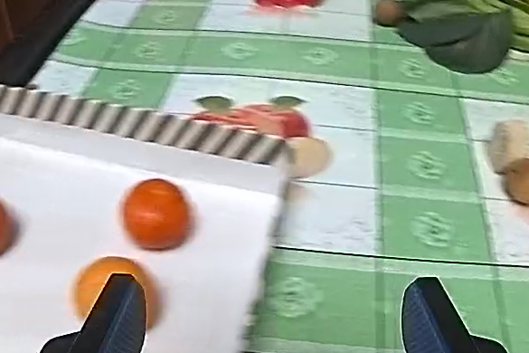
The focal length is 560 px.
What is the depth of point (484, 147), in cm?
32.4
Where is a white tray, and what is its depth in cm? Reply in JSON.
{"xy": [215, 281], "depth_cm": 24.5}
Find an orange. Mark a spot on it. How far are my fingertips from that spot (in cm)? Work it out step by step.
Where the fingertips would meet: at (271, 302), depth ≈ 13.1 cm
Orange: at (155, 207), depth ≈ 24.3 cm
Ahead = object depth − fingertip depth = 24.3 − 13.1 = 11.2 cm
Right of the fingertips ≈ -5.2 cm
Down from the fingertips ≈ -1.2 cm
Distance = √(ahead² + right² + down²) = √(11.2² + (-5.2)² + (-1.2)²) = 12.4 cm
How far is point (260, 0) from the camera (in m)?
0.466
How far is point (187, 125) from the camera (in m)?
0.276
